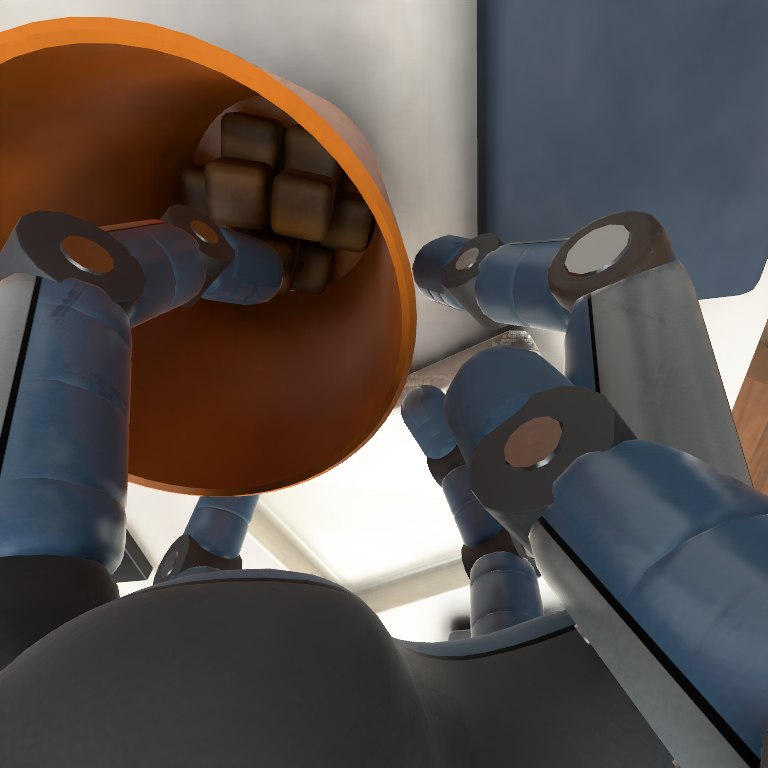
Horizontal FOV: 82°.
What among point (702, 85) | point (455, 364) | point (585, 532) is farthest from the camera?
point (455, 364)

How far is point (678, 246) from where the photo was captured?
19.3 centimetres

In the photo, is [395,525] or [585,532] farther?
[395,525]

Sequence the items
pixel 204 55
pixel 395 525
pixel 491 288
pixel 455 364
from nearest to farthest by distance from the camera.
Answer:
pixel 204 55, pixel 491 288, pixel 455 364, pixel 395 525

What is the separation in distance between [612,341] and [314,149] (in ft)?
0.47

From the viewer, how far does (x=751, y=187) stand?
0.590 feet

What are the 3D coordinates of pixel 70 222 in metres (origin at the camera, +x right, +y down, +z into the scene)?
(-0.058, -0.030, 0.081)

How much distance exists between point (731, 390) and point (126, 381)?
1.072 ft

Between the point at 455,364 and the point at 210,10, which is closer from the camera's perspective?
the point at 210,10

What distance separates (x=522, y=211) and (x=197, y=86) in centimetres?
12.7

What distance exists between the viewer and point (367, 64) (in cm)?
18.0

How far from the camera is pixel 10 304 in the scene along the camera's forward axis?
0.07 meters

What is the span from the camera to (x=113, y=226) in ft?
0.31

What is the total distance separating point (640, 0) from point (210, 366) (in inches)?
7.63

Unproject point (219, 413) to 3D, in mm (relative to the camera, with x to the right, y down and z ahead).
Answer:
(-53, 9, 141)

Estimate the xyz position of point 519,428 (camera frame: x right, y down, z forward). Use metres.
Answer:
(0.018, 0.006, 0.056)

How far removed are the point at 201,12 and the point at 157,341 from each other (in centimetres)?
13.2

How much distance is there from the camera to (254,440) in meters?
0.13

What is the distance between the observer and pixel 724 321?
246 mm

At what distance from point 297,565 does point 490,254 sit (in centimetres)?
28.9

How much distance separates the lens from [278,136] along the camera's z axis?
6.69 inches

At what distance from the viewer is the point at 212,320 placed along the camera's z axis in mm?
178

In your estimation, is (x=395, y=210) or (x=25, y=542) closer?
(x=25, y=542)
